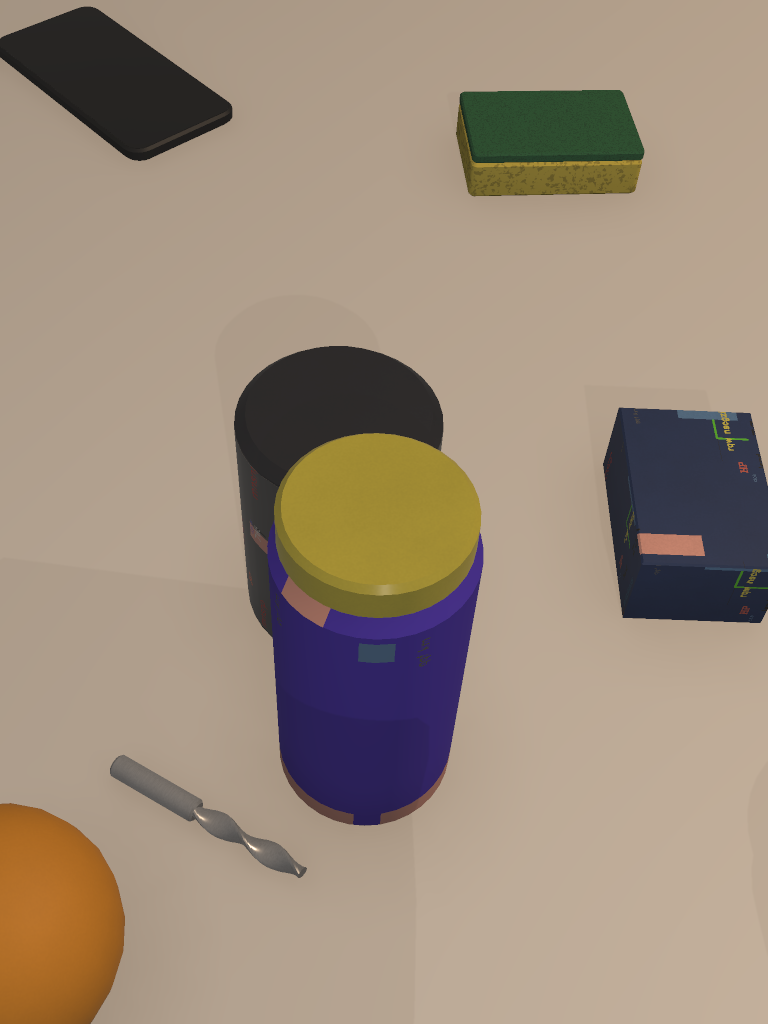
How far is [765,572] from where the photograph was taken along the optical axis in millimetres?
471

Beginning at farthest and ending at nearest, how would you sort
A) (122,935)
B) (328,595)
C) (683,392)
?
(683,392)
(122,935)
(328,595)

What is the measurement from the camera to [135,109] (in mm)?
702

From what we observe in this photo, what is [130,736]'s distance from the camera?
456 mm

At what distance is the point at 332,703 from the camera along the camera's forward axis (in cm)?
36.5

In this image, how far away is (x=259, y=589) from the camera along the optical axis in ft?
1.520

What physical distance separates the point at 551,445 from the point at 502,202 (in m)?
0.185

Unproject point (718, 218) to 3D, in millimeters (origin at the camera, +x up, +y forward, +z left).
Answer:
(166, 672, -190)

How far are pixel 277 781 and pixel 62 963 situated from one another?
12.0 centimetres

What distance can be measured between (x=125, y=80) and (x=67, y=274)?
6.73 inches

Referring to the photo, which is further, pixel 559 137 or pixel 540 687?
pixel 559 137

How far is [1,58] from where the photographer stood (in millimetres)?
745

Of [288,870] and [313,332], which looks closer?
[288,870]

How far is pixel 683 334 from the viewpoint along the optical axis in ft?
2.003

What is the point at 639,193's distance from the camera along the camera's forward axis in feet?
2.244

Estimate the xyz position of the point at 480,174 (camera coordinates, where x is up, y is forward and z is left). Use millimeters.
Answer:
(189, 662, -54)

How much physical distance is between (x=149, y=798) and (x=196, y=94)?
1.487 ft
